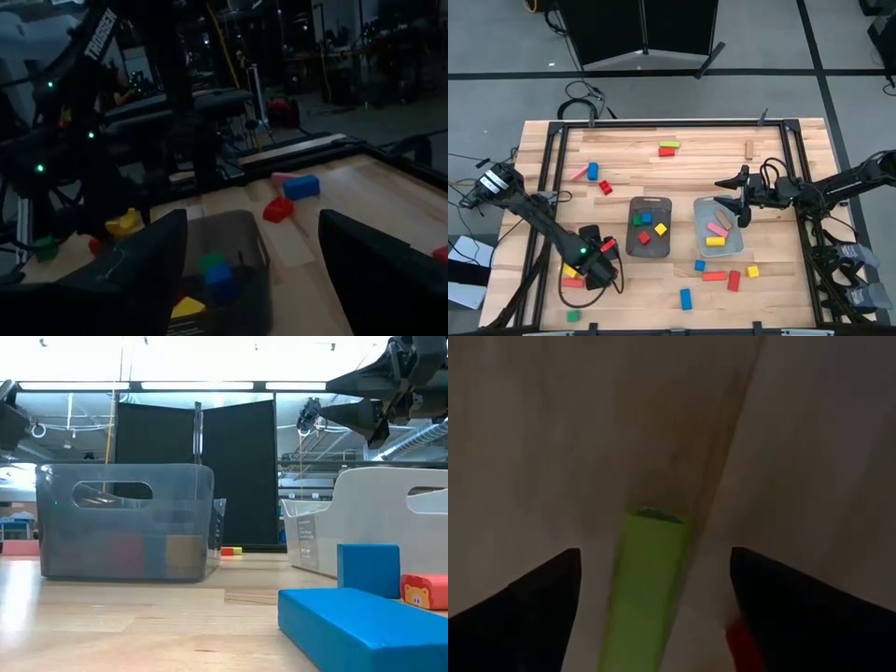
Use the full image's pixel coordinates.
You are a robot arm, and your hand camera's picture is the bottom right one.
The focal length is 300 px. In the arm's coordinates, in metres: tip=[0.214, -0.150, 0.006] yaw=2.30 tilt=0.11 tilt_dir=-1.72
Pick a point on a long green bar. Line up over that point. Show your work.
Long green bar: at (646, 584)
Spot straight below the gripper: (657, 549)
Gap right in the image ≈ -0.005 m
Gap up in the image ≈ -0.016 m
Image right, in the arm's axes = (cos(yaw), sin(yaw)) = (cos(2.30), sin(2.30)) = (-0.666, 0.746)
Image up, in the arm's axes = (-sin(yaw), cos(yaw)) = (-0.746, -0.666)
Move = gap right × image right + gap up × image up = -0.005 × (-0.666, 0.746) + (-0.016) × (-0.746, -0.666) = (0.015, 0.007) m
New position = tip + move = (0.214, -0.150) + (0.015, 0.007) = (0.229, -0.143) m
Length of the move = √(0.015² + 0.007²) = 0.017 m
Already lined up (within 0.02 m)? 0.017 < 0.02, so yes
